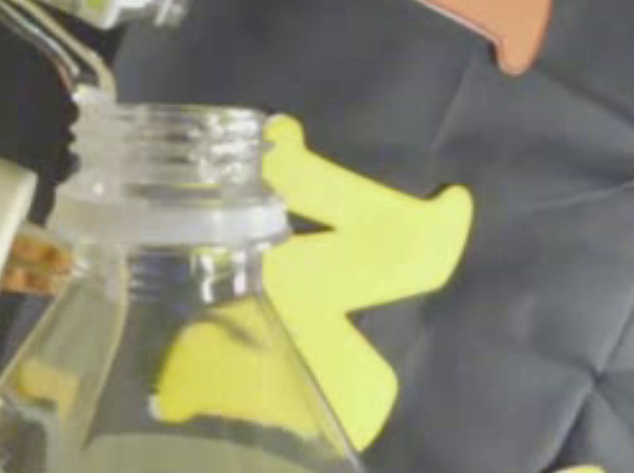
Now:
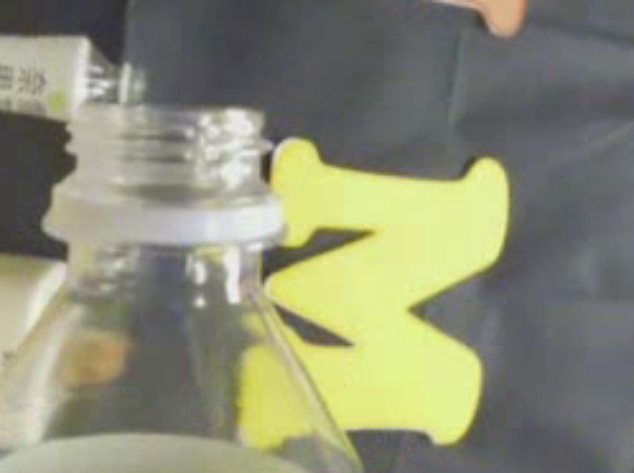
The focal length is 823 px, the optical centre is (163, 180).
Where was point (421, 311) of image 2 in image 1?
[357, 318]
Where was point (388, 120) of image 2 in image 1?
[378, 123]
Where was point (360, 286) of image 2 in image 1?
[308, 278]
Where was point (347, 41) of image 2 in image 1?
[361, 36]
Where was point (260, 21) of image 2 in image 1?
out of view
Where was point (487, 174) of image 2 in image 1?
[456, 201]
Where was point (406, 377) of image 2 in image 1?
[316, 378]
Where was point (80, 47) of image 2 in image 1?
out of view
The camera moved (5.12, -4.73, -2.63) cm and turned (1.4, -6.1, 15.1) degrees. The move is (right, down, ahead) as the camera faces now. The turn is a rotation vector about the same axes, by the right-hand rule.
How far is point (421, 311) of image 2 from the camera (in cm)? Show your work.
Same point in image 1: (357, 318)
Lens distortion: too large to triangulate
Estimated depth ~ 86.5 cm
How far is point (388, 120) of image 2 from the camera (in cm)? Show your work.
Same point in image 1: (378, 123)
Lens distortion: too large to triangulate
Estimated depth ~ 84.2 cm
